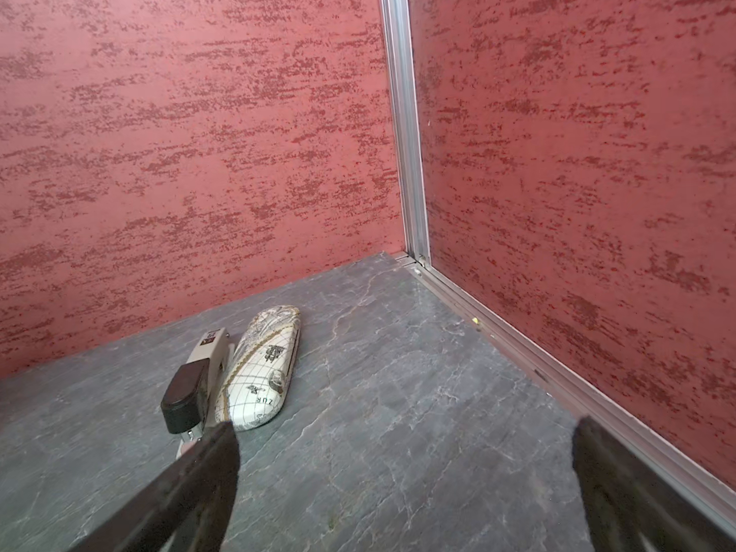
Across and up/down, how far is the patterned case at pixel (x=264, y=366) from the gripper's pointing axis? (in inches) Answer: Left 5.2 inches, down 6.0 inches.
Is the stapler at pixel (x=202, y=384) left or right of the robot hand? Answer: Left.
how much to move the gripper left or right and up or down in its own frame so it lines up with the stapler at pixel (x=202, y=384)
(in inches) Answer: Left 6.7 inches, down 5.5 inches.
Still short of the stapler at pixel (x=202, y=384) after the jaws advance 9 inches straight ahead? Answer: No.
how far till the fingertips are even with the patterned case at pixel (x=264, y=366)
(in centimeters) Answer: 18.2 centimeters.
